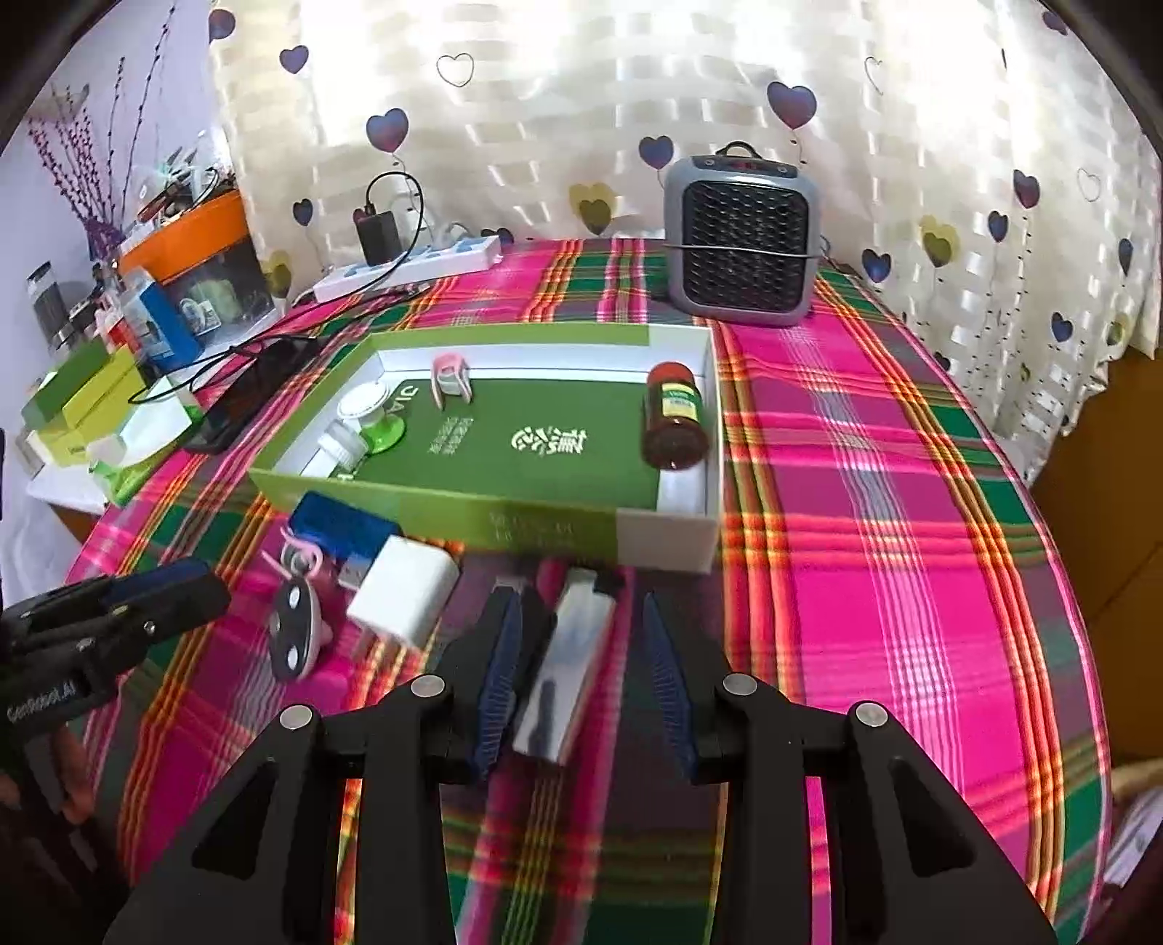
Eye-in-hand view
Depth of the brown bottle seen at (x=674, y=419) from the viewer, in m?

~0.19 meters

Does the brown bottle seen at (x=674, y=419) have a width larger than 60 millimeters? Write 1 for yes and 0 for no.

0

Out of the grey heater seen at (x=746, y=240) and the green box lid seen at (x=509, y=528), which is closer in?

The green box lid

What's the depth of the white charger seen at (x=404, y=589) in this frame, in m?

~0.16 meters

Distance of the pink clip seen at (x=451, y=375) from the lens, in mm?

~269 millimeters

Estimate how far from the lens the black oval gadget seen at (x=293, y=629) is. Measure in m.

~0.15 meters

